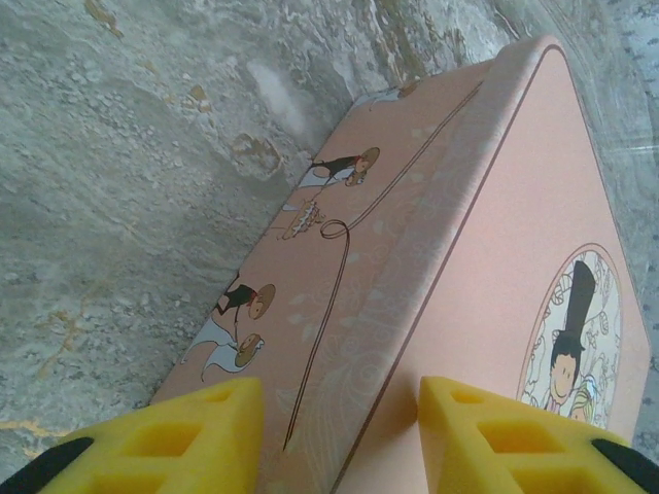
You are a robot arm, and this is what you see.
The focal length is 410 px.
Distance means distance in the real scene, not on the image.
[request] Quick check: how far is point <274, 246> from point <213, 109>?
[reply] 5 cm.
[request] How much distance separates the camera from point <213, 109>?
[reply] 14 cm.
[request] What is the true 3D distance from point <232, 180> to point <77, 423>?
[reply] 9 cm.
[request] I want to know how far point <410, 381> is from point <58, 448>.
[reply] 7 cm.
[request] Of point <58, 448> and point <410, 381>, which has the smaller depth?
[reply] Point <58, 448>.
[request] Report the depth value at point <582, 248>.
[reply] 16 cm.
